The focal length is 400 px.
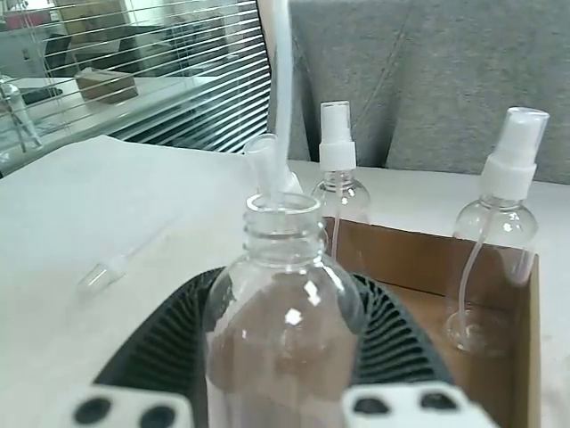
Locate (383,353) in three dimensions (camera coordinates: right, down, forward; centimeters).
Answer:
(2.1, 3.2, 9.2)

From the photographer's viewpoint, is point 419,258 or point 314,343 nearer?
point 314,343

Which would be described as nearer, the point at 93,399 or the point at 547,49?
the point at 93,399

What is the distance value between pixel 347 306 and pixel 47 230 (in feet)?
1.595

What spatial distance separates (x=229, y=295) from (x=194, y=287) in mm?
14

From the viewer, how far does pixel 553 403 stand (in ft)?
0.845

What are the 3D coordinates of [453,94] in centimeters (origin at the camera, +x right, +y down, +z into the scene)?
(18.9, -14.0, 47.0)

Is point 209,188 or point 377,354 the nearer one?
point 377,354

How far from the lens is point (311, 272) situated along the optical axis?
105mm

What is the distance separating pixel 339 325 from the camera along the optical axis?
105 mm

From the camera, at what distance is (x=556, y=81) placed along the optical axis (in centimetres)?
43.2

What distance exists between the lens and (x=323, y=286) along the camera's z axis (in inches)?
4.18

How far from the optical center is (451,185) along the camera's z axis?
1.662 ft

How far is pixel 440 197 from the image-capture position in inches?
19.13

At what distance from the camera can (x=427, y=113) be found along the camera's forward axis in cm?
49.4

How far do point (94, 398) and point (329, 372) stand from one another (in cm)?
5.5

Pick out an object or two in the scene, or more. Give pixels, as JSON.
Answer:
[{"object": "open clear bottle", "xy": [280, 304]}]

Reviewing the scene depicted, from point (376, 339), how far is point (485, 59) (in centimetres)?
44.3
